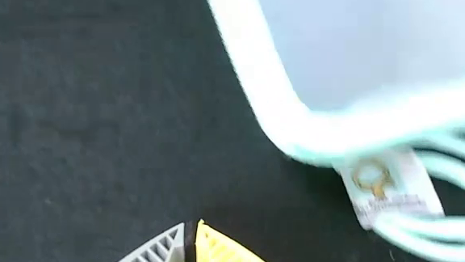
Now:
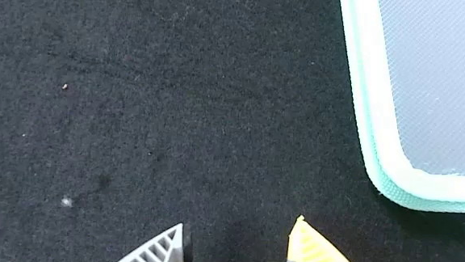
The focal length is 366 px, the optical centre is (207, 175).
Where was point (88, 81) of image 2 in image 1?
out of view
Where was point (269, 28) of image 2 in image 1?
out of view
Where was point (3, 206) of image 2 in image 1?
out of view
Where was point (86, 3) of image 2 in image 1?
out of view
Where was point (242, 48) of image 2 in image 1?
out of view
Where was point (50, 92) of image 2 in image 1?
out of view
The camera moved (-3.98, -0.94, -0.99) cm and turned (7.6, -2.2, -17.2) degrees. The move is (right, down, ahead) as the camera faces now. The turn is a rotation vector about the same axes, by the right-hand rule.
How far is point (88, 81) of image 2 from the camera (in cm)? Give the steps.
In image 1: out of view, so can't triangulate
Depth by eye ≈ 17.9 cm
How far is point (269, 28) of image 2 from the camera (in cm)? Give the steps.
In image 1: out of view, so can't triangulate
Depth by eye ≈ 19.0 cm
